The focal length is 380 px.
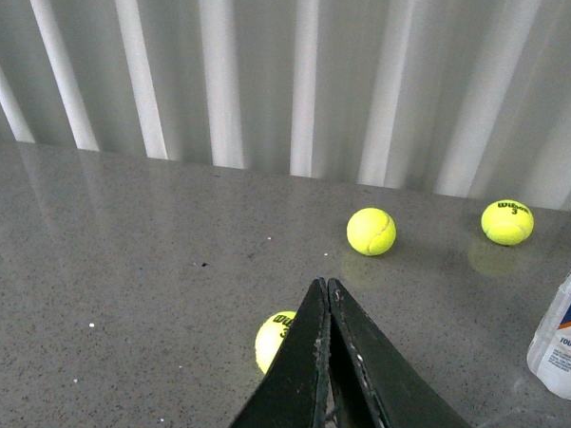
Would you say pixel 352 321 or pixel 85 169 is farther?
pixel 85 169

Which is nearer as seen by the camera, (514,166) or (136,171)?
(514,166)

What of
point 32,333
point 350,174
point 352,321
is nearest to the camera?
point 352,321

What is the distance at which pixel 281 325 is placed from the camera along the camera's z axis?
0.345 metres

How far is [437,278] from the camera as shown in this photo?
502mm

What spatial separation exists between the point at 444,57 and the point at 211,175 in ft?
1.443

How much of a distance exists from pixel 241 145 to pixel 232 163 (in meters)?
0.046

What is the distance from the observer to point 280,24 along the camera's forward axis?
0.585 metres

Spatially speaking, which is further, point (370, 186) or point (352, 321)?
point (370, 186)

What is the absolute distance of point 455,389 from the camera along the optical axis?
0.368m

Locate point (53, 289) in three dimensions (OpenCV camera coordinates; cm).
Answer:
(-28.0, 9.2, 45.4)

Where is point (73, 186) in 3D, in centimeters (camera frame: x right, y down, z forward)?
(-37.1, -4.8, 66.1)

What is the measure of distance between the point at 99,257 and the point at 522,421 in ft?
1.678

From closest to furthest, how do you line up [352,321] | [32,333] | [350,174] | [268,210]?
[352,321]
[32,333]
[268,210]
[350,174]

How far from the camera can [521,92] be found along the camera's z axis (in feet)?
1.894

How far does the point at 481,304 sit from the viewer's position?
466mm

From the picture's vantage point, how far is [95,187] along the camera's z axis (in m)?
0.661

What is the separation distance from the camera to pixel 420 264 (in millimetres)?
525

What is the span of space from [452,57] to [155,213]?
0.518 metres

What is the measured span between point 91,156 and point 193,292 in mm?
468

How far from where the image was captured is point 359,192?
2.268 ft

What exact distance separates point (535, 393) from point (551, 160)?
1.377ft

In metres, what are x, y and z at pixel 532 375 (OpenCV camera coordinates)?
(0.253, 0.165, 0.384)
